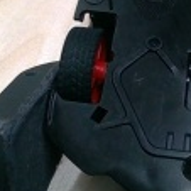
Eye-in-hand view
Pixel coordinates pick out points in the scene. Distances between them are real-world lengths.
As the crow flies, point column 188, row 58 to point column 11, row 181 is 4.2 cm.
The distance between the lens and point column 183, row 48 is 7.8 cm.
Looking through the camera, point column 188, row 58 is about 7.8 cm away.
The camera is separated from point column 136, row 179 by 7.0 cm.
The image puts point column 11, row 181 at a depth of 6.8 cm.
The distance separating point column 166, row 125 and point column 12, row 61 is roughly 8.5 cm.
